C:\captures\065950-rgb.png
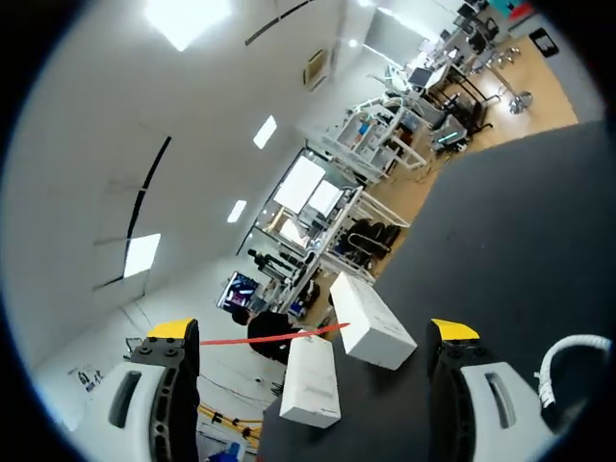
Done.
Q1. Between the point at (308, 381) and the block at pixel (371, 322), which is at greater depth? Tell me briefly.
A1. The point at (308, 381).

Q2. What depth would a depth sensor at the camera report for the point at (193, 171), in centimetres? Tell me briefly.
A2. It's roughly 229 centimeters from the lens.

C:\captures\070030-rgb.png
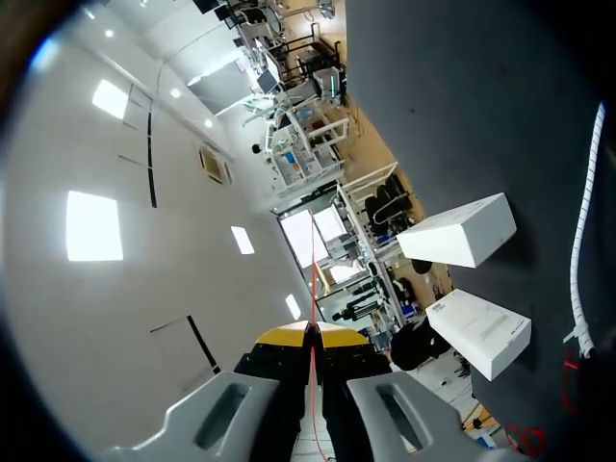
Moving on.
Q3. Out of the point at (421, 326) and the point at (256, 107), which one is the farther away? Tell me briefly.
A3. The point at (256, 107) is the more distant one.

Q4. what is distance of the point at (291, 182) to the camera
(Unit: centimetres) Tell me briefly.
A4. That's 478 centimeters.

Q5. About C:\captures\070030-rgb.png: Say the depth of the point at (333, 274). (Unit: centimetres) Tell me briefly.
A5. Its depth is about 610 centimeters.

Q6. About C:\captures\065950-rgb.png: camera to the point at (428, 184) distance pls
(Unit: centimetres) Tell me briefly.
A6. It's roughly 219 centimeters from the lens.

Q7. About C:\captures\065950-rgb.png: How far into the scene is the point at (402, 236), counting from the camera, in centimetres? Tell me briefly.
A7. The point at (402, 236) sits about 218 centimeters away.

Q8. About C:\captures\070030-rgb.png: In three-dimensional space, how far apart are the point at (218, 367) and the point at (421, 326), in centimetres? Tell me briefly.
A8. It comes to 207 centimeters.

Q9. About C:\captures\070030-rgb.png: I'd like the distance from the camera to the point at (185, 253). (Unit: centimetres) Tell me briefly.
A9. 208 centimeters.

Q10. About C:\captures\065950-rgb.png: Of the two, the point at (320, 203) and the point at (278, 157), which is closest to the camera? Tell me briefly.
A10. Pretty sure it's the point at (320, 203).

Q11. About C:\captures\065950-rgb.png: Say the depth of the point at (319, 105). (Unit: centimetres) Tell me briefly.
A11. The depth is 433 centimeters.

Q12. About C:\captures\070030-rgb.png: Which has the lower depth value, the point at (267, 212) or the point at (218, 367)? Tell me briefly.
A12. The point at (218, 367).

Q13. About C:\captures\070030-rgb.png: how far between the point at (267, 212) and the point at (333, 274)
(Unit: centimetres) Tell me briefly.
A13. roughly 272 centimeters

